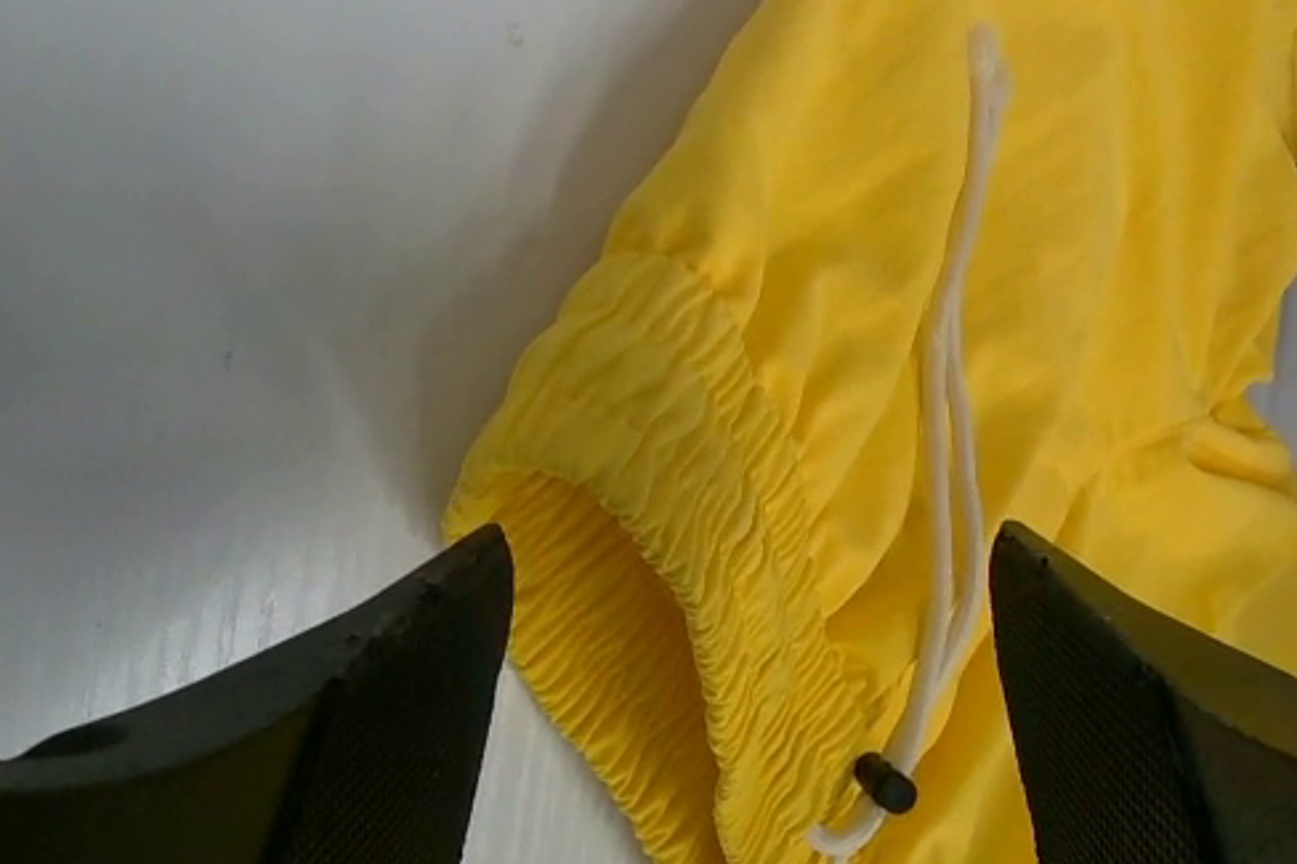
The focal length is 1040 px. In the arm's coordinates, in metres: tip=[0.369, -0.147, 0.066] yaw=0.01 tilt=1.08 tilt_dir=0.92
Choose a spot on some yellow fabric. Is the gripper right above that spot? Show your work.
Yellow fabric: at (692, 466)
Spot straight below the gripper: (670, 531)
Offset right in the image ≈ 0.006 m
Offset up in the image ≈ 0.010 m
Image right, in the arm's axes = (cos(yaw), sin(yaw)) = (cos(0.01), sin(0.01)) = (1.000, 0.010)
Image up, in the arm's axes = (-sin(yaw), cos(yaw)) = (-0.010, 1.000)
Move = offset right × image right + offset up × image up = 0.006 × (1.000, 0.010) + 0.010 × (-0.010, 1.000) = (0.006, 0.010) m
Target = tip + move = (0.369, -0.147) + (0.006, 0.010) = (0.375, -0.137) m
Distance to move = √(0.006² + 0.010²) = 0.012 m
Lined up (within 0.02 m)? 0.012 < 0.02, so yes
